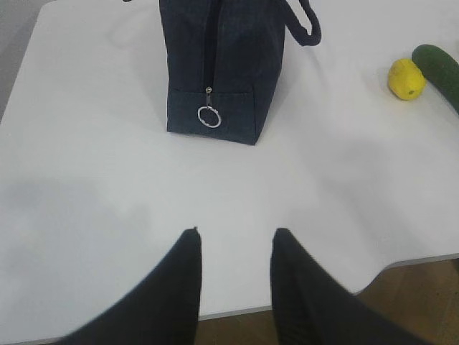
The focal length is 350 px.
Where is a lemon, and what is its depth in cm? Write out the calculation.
Pixel: (407, 80)
Edges: (392, 64), (418, 95)
Apparent size = sqrt((418 - 392)^2 + (95 - 64)^2) = 40 px
Physical size ≈ 6.0 cm
Distance from the camera = focal length * physical size / apparent size = 350 * 6.0 / 40 = 52.5 cm
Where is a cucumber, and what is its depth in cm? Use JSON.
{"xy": [439, 67], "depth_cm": 52.0}
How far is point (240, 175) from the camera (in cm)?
42.4
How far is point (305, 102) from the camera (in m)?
0.504
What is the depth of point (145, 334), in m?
0.063
